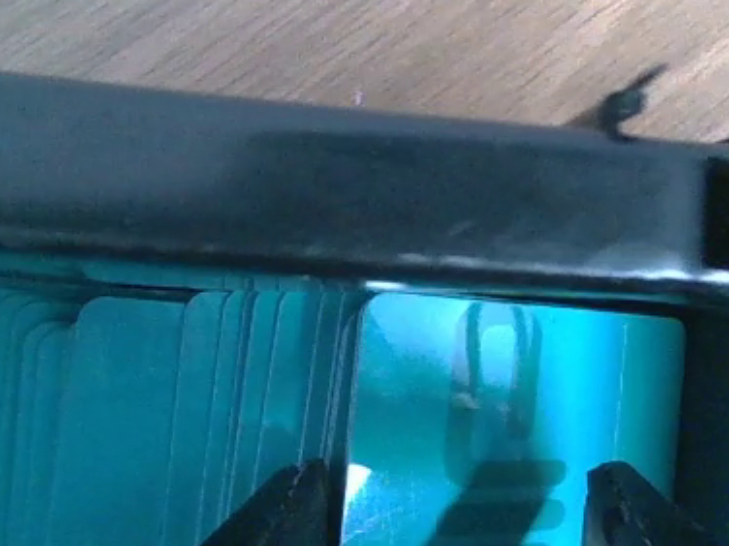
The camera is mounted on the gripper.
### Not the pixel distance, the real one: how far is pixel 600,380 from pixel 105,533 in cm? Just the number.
6.3

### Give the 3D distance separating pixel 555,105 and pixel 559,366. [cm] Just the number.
4.8

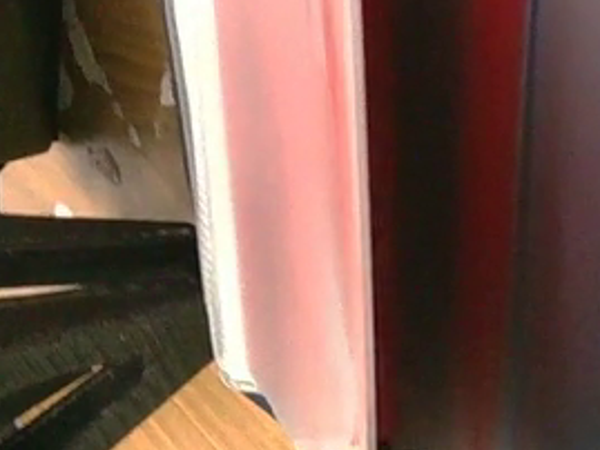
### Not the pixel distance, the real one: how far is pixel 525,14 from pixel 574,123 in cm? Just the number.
1.2

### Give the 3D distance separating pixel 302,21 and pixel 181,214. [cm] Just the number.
7.6

